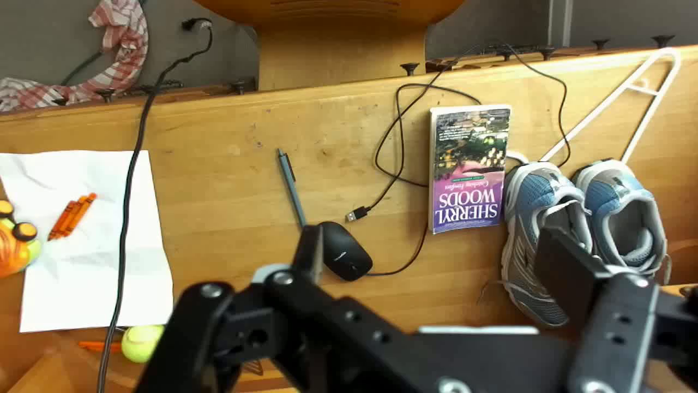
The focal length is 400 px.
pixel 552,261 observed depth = 14.7 cm.
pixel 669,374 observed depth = 45.0 cm.
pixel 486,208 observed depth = 56.1 cm.
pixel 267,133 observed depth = 54.5 cm.
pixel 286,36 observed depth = 69.5 cm.
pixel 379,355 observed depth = 7.9 cm.
